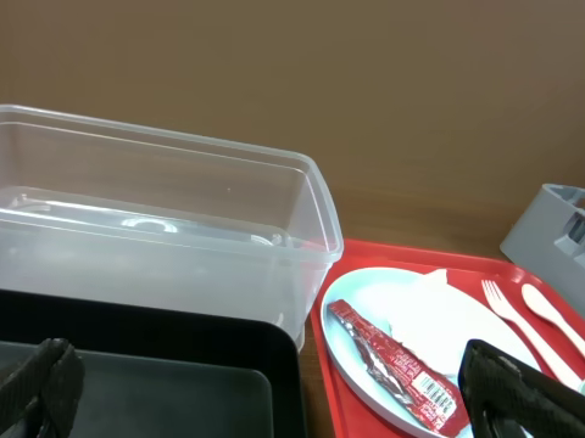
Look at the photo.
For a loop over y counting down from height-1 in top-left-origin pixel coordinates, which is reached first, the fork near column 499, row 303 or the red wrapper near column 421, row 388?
The red wrapper
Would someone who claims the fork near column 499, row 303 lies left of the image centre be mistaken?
Yes
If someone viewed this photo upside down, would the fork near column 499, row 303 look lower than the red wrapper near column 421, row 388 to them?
Yes
